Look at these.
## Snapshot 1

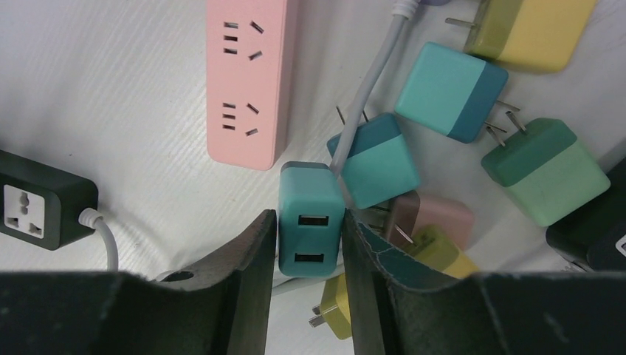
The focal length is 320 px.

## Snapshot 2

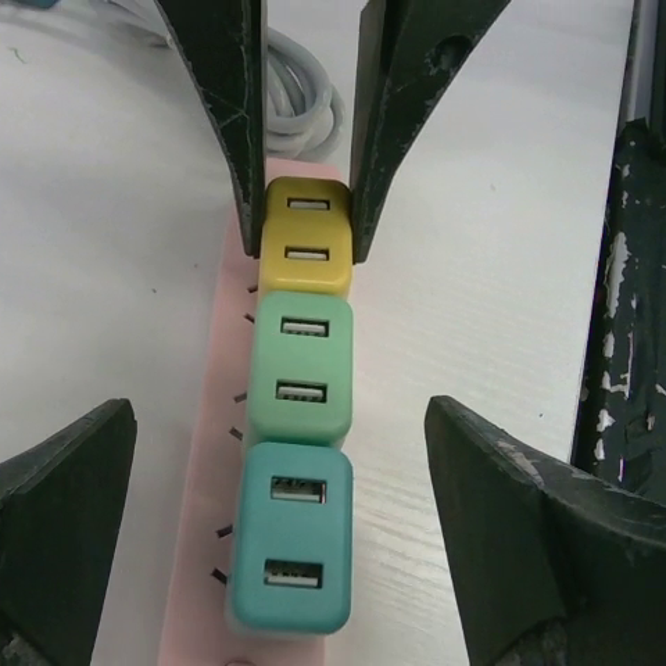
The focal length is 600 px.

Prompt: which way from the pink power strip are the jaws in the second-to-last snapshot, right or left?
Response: right

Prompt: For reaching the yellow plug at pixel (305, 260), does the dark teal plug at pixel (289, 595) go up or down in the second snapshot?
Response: up

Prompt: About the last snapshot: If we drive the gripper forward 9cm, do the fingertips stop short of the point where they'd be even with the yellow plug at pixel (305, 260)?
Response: no

